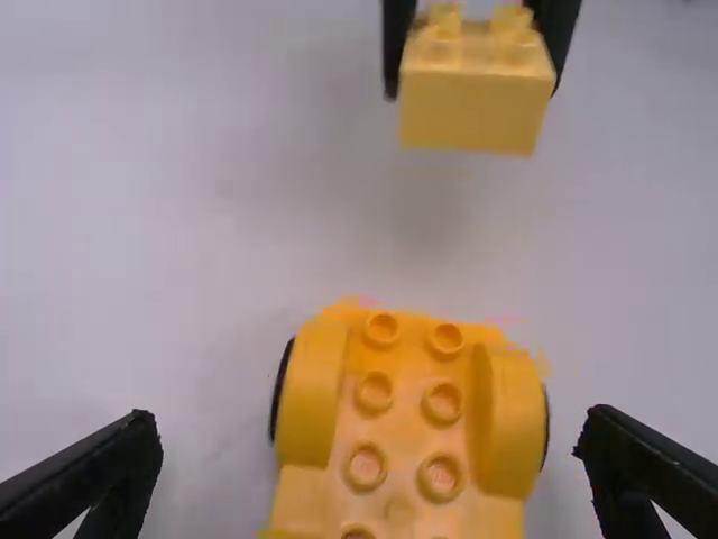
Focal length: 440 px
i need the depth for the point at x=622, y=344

around 14.3 cm

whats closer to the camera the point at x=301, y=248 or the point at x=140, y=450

the point at x=140, y=450

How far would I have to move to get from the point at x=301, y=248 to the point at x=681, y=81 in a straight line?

around 25.0 cm

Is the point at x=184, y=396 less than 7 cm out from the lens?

no

